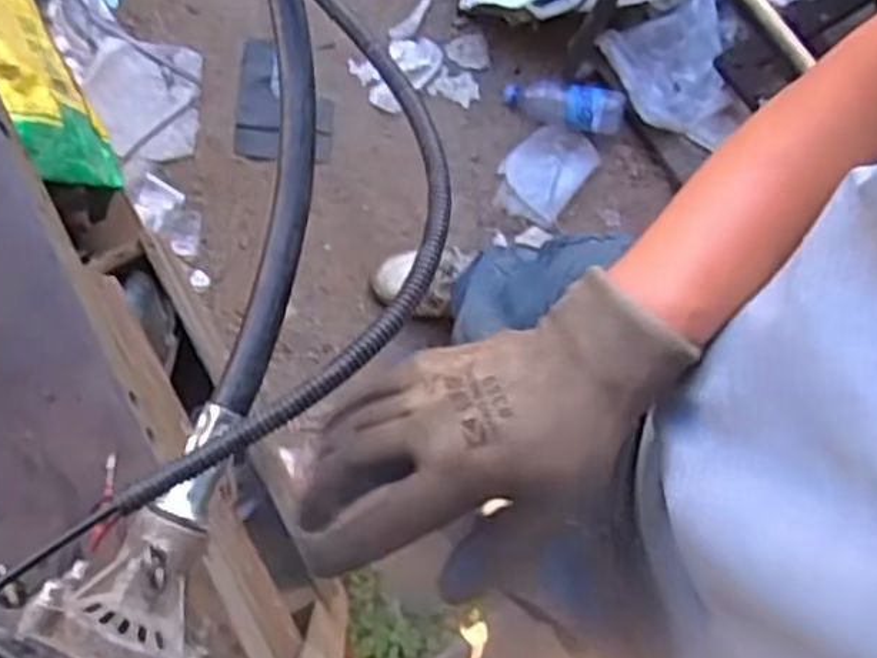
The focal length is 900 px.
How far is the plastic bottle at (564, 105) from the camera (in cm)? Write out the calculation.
Opposite edges: (505, 88), (623, 120)
Real span ≈ 20.0 cm
Span in the image = √((623 − 505)² + (120 − 88)²) = 122 px
Distance = focal length × real span / span in the image = 900 × 20.0 / 122 = 147.5 cm
